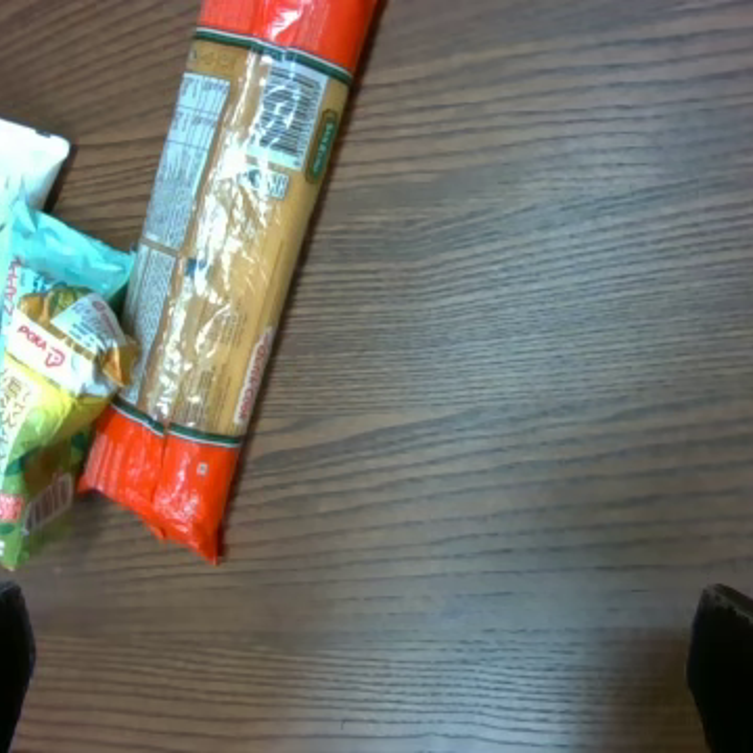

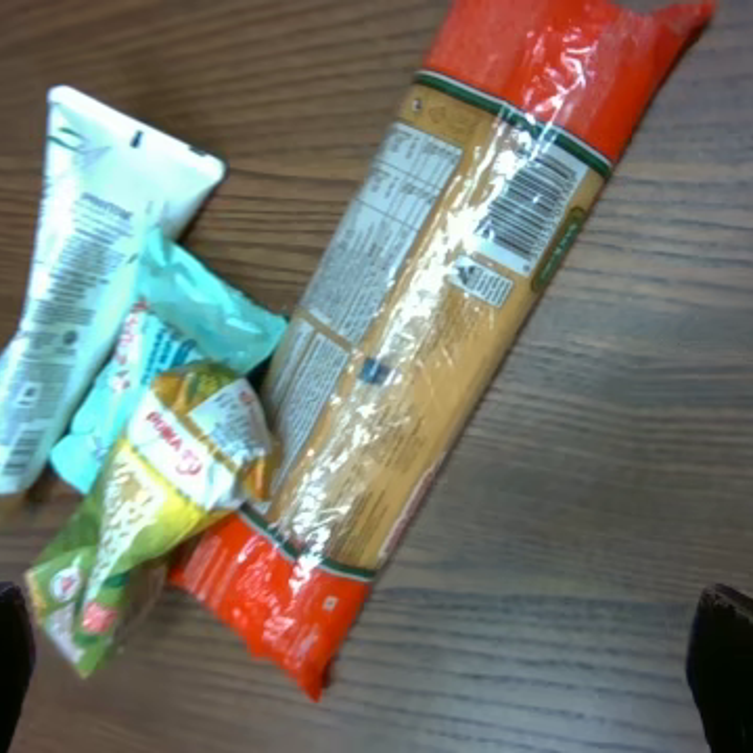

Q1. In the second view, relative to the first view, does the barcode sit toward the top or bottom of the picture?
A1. Bottom

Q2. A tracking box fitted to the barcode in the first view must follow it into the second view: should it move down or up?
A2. Down

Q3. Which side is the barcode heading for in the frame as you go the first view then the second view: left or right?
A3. Right

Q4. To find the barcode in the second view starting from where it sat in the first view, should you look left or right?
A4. Right

